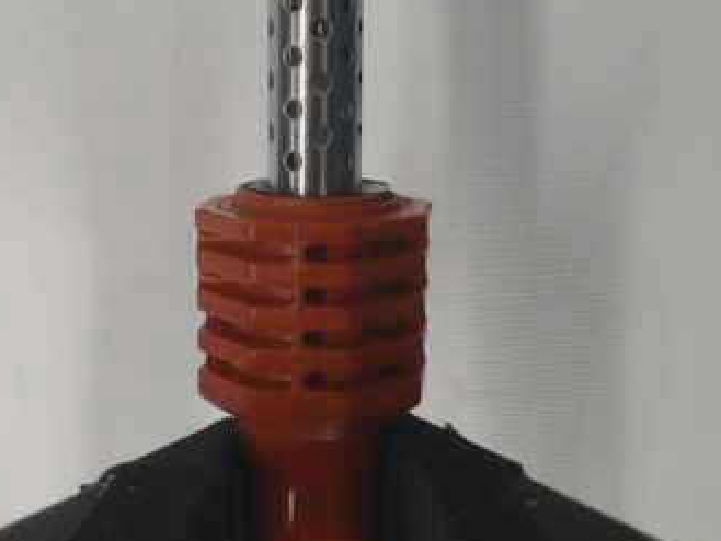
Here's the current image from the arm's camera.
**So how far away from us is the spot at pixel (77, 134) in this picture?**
I'd say 19.5 centimetres.

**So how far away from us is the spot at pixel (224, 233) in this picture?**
I'd say 15.1 centimetres.

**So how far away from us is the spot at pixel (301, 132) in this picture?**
I'd say 15.1 centimetres.

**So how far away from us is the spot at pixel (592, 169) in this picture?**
I'd say 20.7 centimetres.

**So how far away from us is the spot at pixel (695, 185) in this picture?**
I'd say 21.0 centimetres.

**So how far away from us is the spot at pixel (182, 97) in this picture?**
I'd say 19.4 centimetres.

